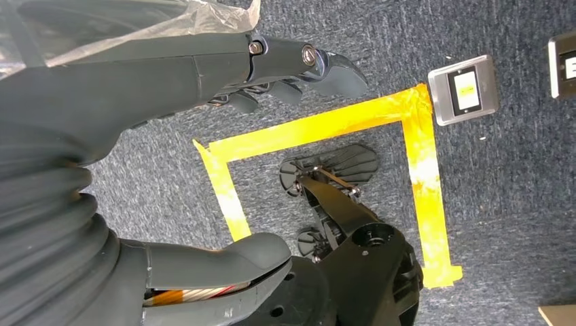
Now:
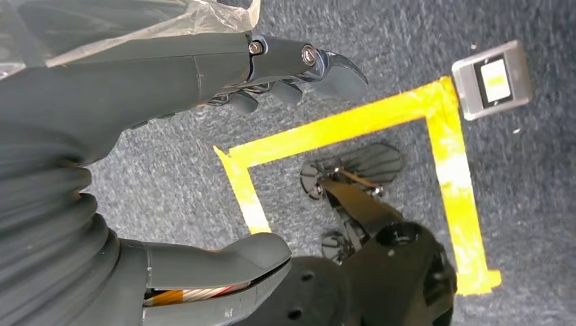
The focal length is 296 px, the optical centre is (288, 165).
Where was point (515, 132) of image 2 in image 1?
[482, 139]
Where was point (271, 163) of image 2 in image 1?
[251, 159]
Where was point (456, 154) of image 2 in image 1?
[428, 157]
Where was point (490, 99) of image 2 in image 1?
[460, 107]
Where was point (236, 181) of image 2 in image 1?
[215, 176]
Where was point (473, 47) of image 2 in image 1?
[448, 58]
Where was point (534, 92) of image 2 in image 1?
[500, 103]
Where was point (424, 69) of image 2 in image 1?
[403, 76]
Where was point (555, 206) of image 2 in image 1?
[512, 208]
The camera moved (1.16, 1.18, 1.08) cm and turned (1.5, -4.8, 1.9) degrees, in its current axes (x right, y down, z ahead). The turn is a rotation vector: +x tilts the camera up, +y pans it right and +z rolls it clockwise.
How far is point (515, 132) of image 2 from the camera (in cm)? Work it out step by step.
Same point in image 1: (482, 139)
Lens distortion: small
Corrected for the turn = (482, 139) rotated by (-1.5, 4.8, -1.9) degrees = (518, 138)
Parallax in y = 138 - 132 = 6 px, too small to triangulate
Estimated depth: about 59.1 cm
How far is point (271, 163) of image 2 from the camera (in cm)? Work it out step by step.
Same point in image 1: (251, 159)
Lens distortion: small
Corrected for the turn = (251, 159) rotated by (-1.5, 4.8, -1.9) degrees = (276, 168)
Parallax in x = 276 - 271 = 5 px, too small to triangulate
Estimated depth: about 76.8 cm
